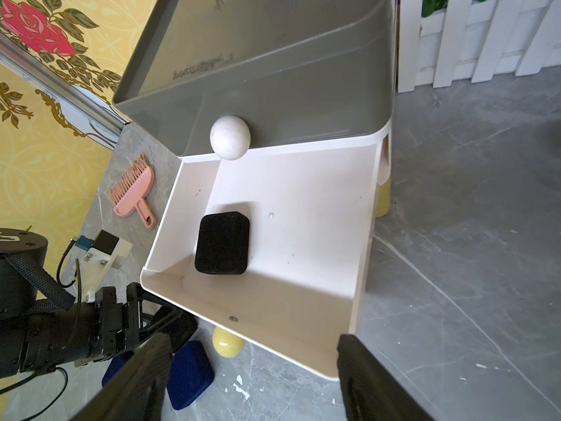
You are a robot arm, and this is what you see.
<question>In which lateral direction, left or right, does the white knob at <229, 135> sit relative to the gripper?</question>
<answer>left</answer>
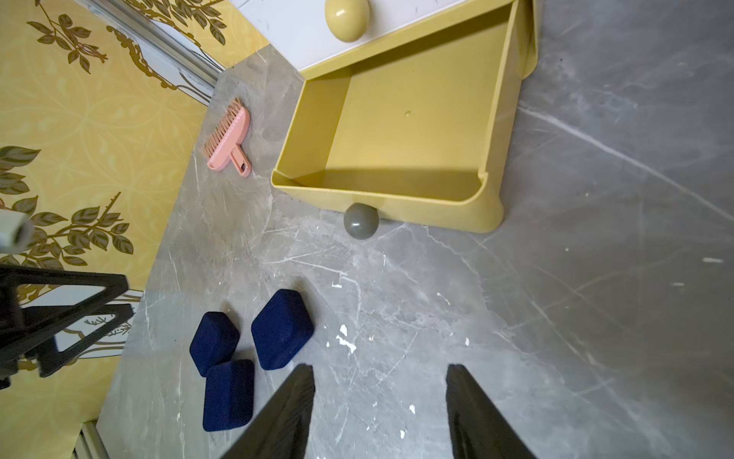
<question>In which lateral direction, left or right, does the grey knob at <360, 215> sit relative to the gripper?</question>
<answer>left</answer>
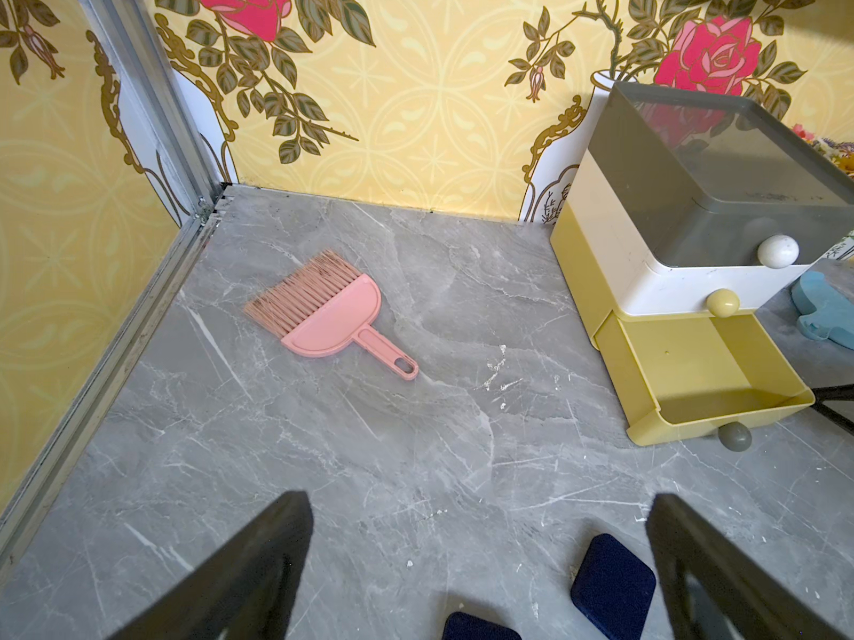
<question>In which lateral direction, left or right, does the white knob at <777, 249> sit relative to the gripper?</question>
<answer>right</answer>
